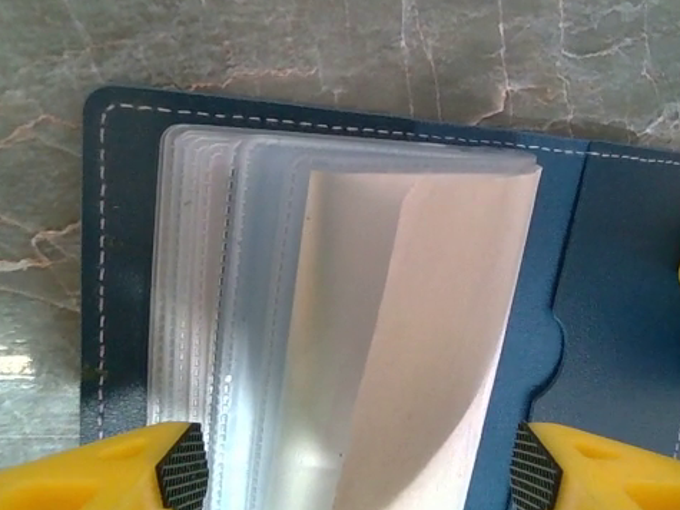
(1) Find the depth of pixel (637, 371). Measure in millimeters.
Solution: 152 mm
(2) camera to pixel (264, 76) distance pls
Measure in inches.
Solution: 4.0 in
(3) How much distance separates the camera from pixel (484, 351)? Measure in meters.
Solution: 0.105 m
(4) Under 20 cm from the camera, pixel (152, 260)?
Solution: yes
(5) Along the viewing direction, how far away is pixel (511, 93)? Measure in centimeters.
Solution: 11.7 cm
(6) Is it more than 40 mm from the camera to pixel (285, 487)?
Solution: yes
